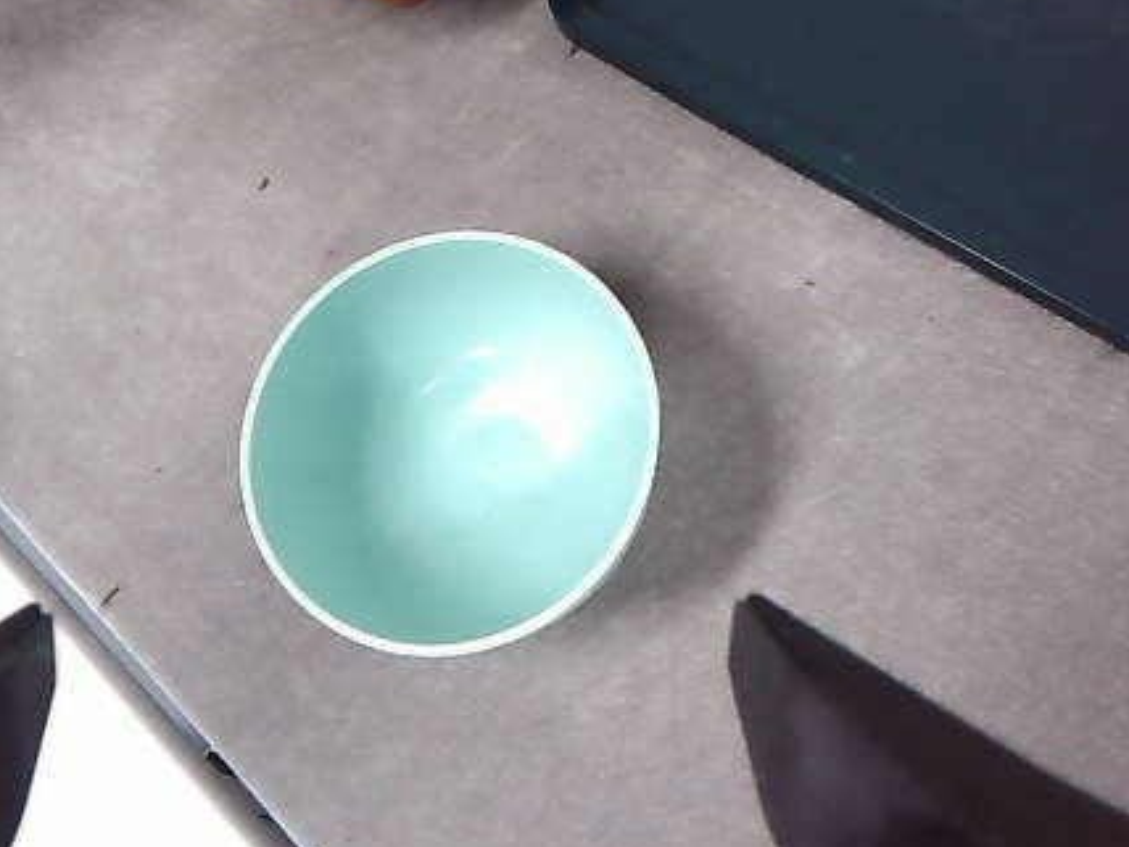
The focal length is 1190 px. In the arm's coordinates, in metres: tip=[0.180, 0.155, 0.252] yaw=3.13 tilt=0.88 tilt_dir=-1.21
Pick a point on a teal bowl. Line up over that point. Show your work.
Teal bowl: at (452, 423)
Spot straight below the gripper: (728, 804)
Error right in the image ≈ -0.071 m
Error up in the image ≈ 0.112 m
Image right, in the arm's axes = (cos(yaw), sin(yaw)) = (cos(3.13), sin(3.13)) = (-1.000, 0.012)
Image up, in the arm's axes = (-sin(yaw), cos(yaw)) = (-0.012, -1.000)
Move = error right × image right + error up × image up = -0.071 × (-1.000, 0.012) + 0.112 × (-0.012, -1.000) = (0.070, -0.113) m
New position = tip + move = (0.180, 0.155) + (0.070, -0.113) = (0.250, 0.042) m
Length of the move = √(0.070² + (-0.113)²) = 0.133 m
Lined up before moving (within 0.02 m)? 0.133 ≥ 0.02, so no
